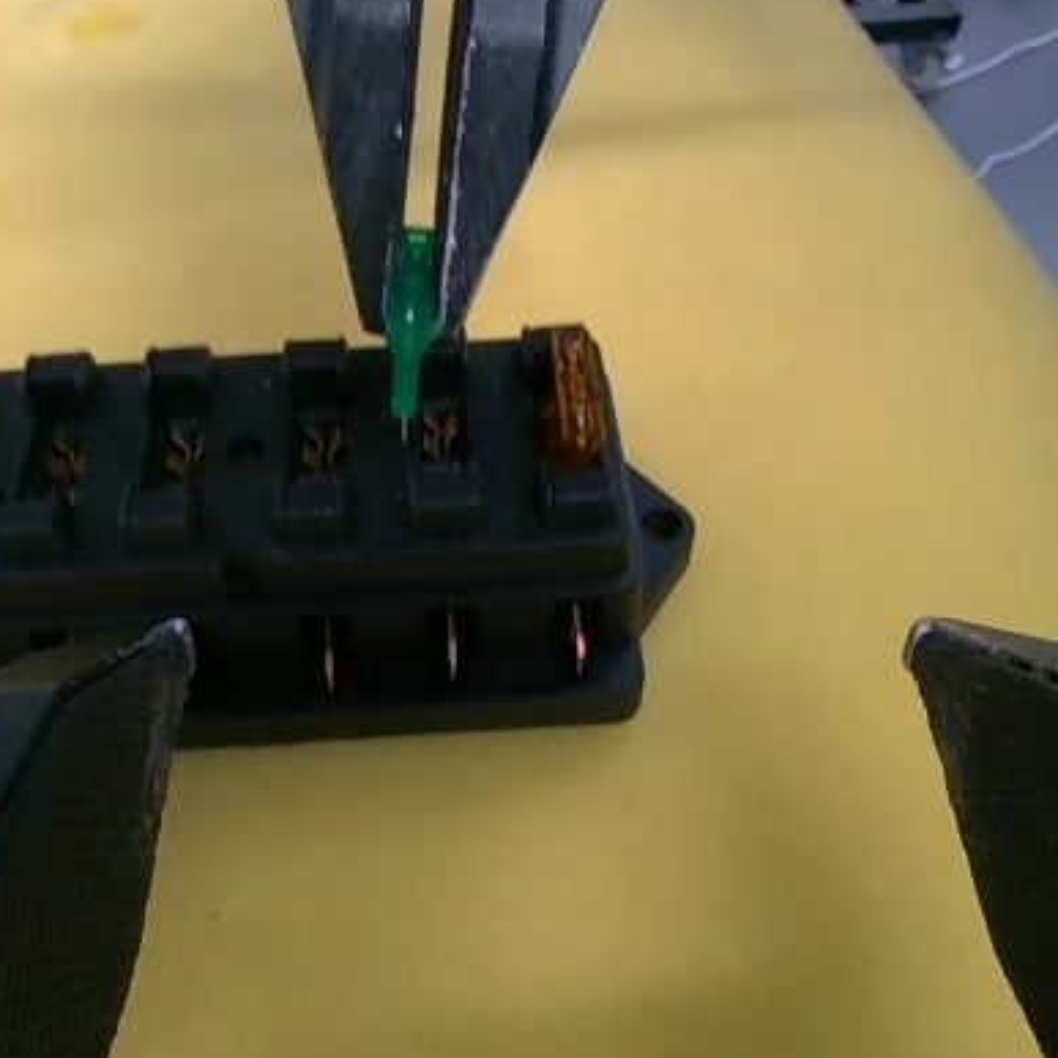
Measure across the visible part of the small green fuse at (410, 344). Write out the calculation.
True size ~ 2.2 cm
Edges: (410, 228), (410, 422)
Size in the image = 422 - 228 = 194 px
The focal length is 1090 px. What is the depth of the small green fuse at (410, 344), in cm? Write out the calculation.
Depth = focal length * true size / size in the image = 1090 * 2.2 / 194 = 12.4 cm
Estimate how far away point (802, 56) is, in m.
0.227
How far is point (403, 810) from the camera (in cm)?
12.5
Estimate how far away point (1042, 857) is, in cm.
7.9
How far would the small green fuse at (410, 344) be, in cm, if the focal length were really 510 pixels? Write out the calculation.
Depth = focal length * true size / size in the image = 510 * 2.2 / 194 = 5.8 cm
